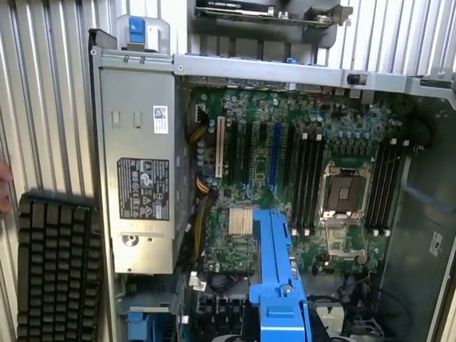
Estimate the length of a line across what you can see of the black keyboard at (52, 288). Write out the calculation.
Actual size ≈ 12.5 cm
Endpoints: (17, 288), (99, 289)
Apparent size = √((99 − 17)² + (289 − 288)²) = 82 px
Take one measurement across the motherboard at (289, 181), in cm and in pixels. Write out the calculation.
Actual size ≈ 31.0 cm
Endpoints: (200, 180), (395, 183)
Apparent size = √((395 − 200)² + (183 − 180)²) = 195 px
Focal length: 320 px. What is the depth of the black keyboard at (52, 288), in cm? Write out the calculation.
Depth = focal length × actual size / apparent size = 320 × 12.5 / 82 = 48.8 cm
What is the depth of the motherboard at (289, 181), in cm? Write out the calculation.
Depth = focal length × actual size / apparent size = 320 × 31.0 / 195 = 50.9 cm
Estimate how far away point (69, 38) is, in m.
0.416
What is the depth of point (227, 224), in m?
0.502
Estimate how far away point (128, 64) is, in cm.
27.9
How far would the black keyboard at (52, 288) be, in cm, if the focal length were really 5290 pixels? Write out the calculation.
Depth = focal length × actual size / apparent size = 5290 × 12.5 / 82 = 806.4 cm
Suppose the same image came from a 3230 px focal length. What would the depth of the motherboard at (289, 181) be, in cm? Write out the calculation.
Depth = focal length × actual size / apparent size = 3230 × 31.0 / 195 = 513.5 cm
